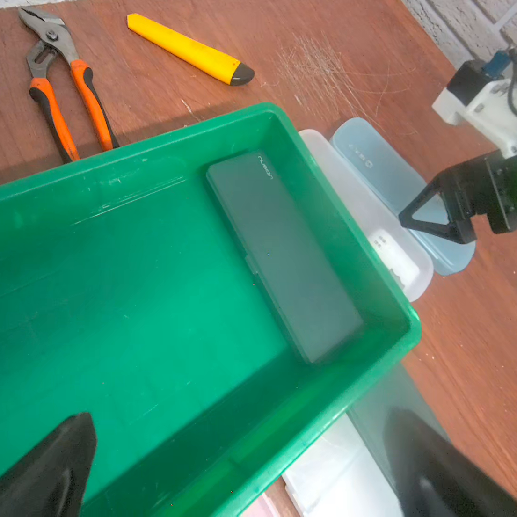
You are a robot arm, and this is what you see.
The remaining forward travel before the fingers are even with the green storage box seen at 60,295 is 14.5cm.
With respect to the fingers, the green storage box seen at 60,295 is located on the left.
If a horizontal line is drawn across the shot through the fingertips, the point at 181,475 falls below it.
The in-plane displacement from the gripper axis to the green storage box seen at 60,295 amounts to 14.5cm to the left and 6.0cm down.
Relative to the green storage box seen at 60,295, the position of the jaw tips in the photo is lower.
